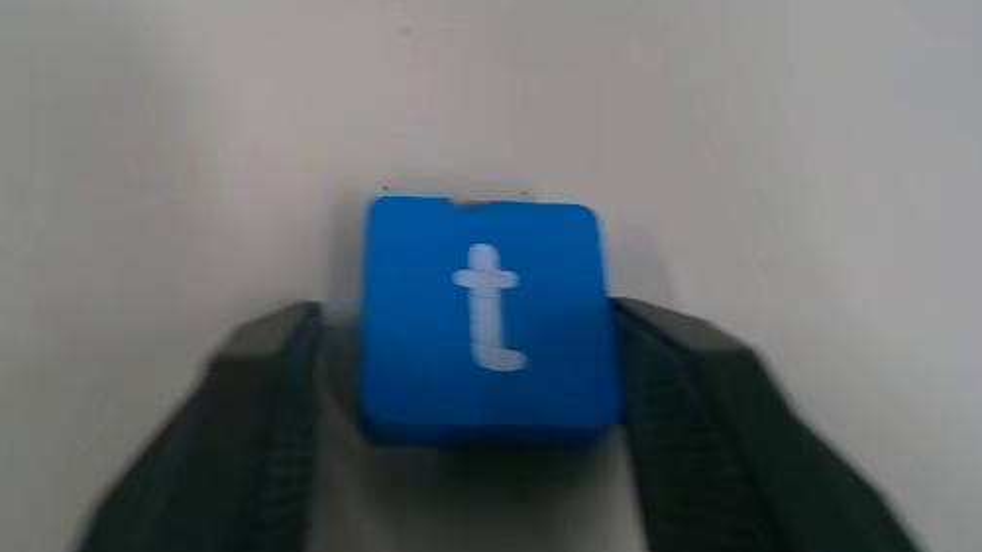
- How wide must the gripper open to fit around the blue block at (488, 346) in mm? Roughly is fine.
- ~32 millimetres
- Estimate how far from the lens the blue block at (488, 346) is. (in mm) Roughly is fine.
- ~97 millimetres
